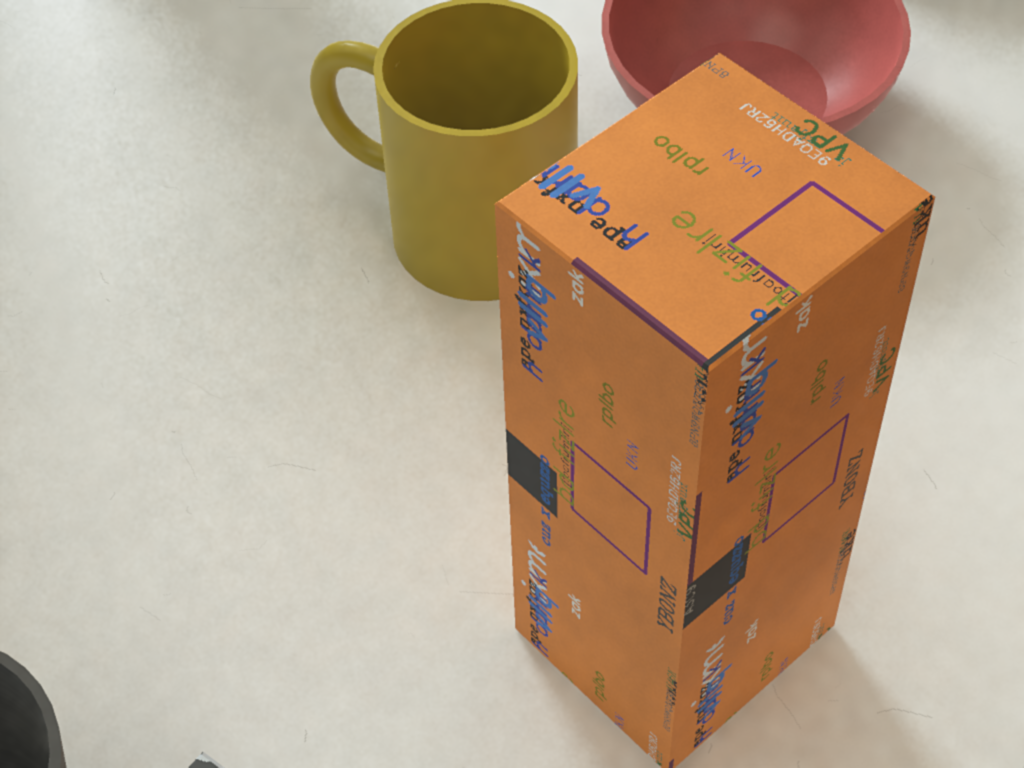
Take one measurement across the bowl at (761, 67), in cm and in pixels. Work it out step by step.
Real span ≈ 11.3 cm
Edge pixels: (610, 67), (902, 67)
Span in pixels = 902 - 610 = 292 px
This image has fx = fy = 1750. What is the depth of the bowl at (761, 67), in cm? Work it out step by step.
Distance = focal length · real span / span in pixels = 1750 · 11.3 / 292 = 67.7 cm
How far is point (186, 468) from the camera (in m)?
0.62
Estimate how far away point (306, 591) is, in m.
0.58
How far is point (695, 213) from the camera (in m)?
0.41
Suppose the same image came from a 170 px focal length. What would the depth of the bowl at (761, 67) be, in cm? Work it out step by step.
Distance = focal length · real span / span in pixels = 170 · 11.3 / 292 = 6.6 cm
